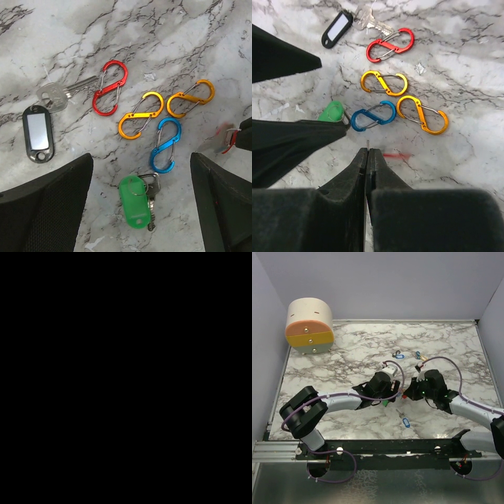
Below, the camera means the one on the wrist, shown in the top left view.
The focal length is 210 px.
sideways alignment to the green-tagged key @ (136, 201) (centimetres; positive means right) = -0.6
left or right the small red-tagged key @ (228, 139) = right
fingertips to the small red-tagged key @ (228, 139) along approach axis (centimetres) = 1.4
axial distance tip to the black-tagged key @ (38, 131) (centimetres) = 3.1
